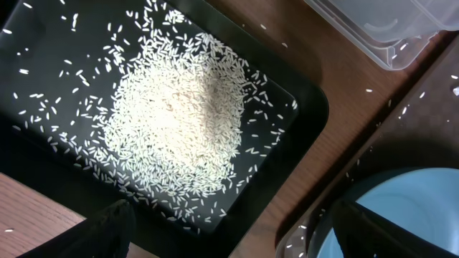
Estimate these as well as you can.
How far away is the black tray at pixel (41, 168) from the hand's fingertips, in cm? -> 18.6 cm in a straight line.
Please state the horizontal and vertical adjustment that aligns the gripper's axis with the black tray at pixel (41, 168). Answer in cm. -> It's 15.9 cm left and 4.2 cm down.
